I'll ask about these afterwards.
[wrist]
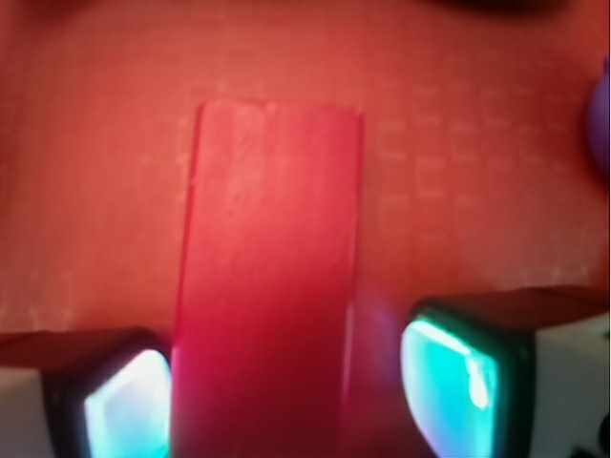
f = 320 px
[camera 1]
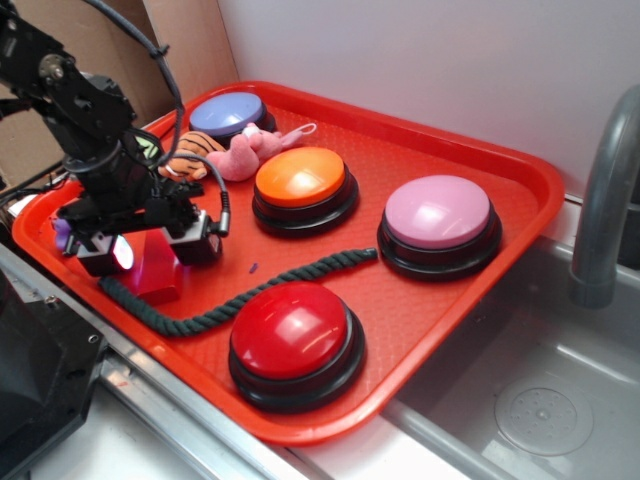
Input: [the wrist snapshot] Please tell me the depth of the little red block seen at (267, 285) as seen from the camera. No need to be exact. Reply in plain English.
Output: The little red block seen at (267, 285) has a depth from the camera of 5 centimetres.
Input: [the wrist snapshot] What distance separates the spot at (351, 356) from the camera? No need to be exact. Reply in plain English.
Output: The spot at (351, 356) has a depth from the camera of 6 centimetres.
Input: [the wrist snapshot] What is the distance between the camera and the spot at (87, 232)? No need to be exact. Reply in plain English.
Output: By my estimate, the spot at (87, 232) is 7 centimetres from the camera.
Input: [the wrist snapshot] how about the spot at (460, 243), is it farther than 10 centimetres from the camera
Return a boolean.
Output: false
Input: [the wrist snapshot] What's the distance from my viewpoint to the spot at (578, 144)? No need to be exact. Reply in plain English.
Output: The estimated depth of the spot at (578, 144) from the camera is 7 centimetres.
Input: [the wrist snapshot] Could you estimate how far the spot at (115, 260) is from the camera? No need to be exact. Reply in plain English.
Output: The distance between the lens and the spot at (115, 260) is 7 centimetres.
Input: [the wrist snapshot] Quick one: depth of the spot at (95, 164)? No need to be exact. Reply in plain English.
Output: The distance from the camera to the spot at (95, 164) is 7 centimetres.
